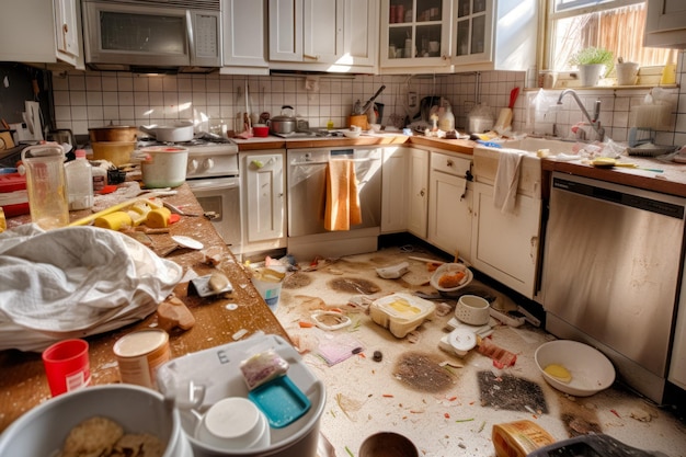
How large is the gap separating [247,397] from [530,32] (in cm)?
338

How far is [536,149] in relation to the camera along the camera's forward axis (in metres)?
3.29

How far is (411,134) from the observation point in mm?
3873

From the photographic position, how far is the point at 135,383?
793 millimetres

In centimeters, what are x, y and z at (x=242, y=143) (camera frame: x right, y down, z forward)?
(-66, -56, 334)

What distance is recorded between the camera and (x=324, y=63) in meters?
3.74

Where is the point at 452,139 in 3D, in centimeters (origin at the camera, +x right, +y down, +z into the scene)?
(75, -61, 351)

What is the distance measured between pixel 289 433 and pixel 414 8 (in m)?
3.75

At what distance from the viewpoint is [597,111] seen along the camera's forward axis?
2.87 meters

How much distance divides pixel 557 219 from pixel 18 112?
2.74 meters

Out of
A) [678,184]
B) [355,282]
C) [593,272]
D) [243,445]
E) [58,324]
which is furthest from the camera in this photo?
[355,282]

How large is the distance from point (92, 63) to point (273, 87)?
1307 millimetres

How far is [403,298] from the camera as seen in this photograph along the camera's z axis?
2801 millimetres

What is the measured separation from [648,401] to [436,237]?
1806 millimetres

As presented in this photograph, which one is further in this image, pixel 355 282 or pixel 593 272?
pixel 355 282

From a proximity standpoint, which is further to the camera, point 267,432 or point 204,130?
point 204,130

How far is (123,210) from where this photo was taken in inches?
66.1

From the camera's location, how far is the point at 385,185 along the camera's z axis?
385cm

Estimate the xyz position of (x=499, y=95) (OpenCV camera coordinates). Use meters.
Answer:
(1.16, -0.99, 3.78)

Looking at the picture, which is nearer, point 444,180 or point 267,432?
point 267,432

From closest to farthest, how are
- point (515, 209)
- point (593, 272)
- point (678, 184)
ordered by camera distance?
point (678, 184), point (593, 272), point (515, 209)

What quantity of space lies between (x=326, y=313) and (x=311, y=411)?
84.1 inches

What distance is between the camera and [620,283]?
2127 millimetres
